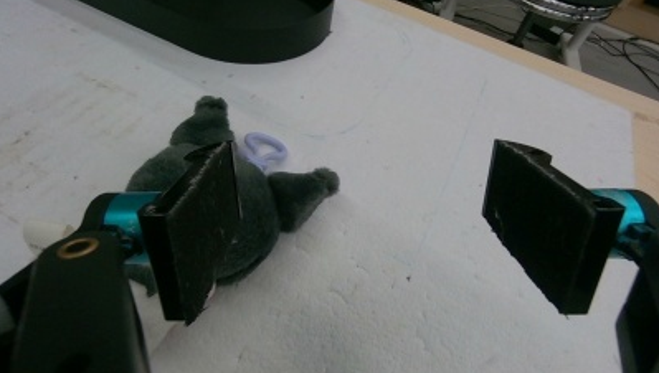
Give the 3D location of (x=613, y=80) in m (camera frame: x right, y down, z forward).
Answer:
(1.281, -0.481, 1.588)

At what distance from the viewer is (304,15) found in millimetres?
333

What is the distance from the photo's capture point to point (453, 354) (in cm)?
16.7

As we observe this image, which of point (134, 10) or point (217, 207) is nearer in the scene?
point (217, 207)

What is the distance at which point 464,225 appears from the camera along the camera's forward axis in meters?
0.213

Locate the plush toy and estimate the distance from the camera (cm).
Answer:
(266, 193), 16.2 cm

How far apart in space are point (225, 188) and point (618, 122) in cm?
33.8

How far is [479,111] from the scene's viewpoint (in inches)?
11.05

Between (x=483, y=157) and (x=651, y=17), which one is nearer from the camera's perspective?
(x=483, y=157)

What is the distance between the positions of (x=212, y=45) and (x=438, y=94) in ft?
0.593

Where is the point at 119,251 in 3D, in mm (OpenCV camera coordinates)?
(-40, 12, 68)

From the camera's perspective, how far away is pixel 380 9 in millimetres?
363

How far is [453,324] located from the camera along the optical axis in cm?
17.5

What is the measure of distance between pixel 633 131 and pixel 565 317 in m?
0.205

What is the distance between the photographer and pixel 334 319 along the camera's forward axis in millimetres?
170

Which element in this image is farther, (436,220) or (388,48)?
(388,48)

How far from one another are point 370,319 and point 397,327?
0.013 metres

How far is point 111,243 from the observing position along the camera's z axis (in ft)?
0.229
